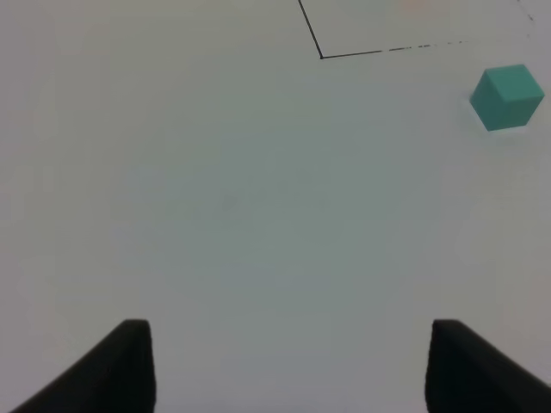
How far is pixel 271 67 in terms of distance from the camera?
0.524 m

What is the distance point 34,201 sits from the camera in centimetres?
41.2

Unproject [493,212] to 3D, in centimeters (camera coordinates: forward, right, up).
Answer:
(43.4, 17.6, -0.2)

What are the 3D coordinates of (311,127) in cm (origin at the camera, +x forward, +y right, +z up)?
(47.9, 2.8, 7.5)

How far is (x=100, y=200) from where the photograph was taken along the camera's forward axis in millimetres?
417

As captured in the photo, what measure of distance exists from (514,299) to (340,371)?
143 mm

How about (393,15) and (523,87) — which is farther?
(393,15)

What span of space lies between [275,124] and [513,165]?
21.5 centimetres

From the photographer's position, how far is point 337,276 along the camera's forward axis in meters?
0.390

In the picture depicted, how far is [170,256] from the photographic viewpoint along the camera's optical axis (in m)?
0.391

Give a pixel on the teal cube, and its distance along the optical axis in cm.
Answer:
(507, 96), 46.2 cm

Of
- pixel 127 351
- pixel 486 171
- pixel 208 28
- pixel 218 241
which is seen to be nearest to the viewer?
pixel 127 351

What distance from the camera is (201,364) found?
346 mm

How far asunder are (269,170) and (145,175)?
0.103m

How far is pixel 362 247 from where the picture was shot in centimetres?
40.7

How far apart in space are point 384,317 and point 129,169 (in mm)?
238

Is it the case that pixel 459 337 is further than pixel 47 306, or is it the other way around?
pixel 47 306

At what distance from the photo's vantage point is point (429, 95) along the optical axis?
51.3 cm
